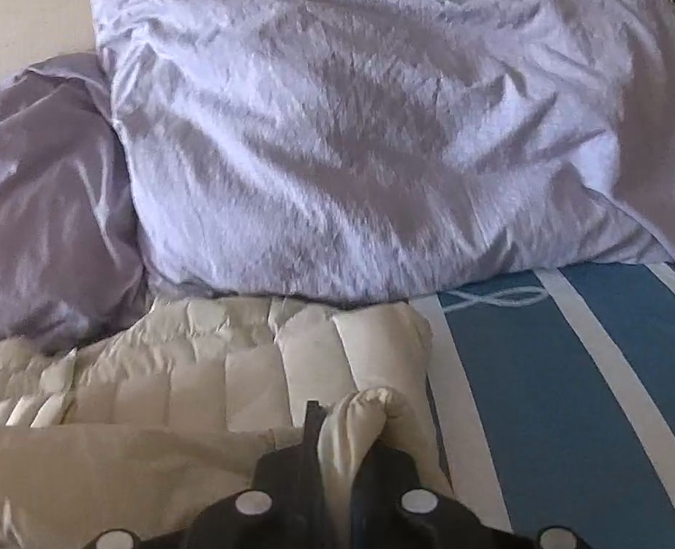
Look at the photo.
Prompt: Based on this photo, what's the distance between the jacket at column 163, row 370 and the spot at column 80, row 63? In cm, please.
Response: 34.3

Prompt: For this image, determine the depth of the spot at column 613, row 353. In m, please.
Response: 0.299

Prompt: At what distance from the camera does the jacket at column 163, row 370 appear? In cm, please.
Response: 34.5

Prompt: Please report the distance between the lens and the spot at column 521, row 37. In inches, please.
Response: 13.5

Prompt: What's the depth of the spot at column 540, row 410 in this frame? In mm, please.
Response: 273

